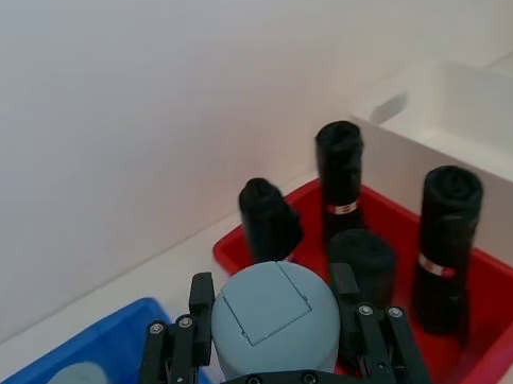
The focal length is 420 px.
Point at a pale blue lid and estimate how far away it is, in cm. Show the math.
Position in the image: (271, 317)
Endpoints: (212, 323), (338, 313)
Span in pixels = sqrt((338 - 212)**2 + (323 - 313)**2) = 126 px
True span ~ 5.0 cm
Depth = focal length * true span / span in pixels = 420 * 5.0 / 126 = 16.7 cm
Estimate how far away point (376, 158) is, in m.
0.50
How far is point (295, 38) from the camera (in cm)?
50.1
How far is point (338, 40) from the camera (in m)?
0.54
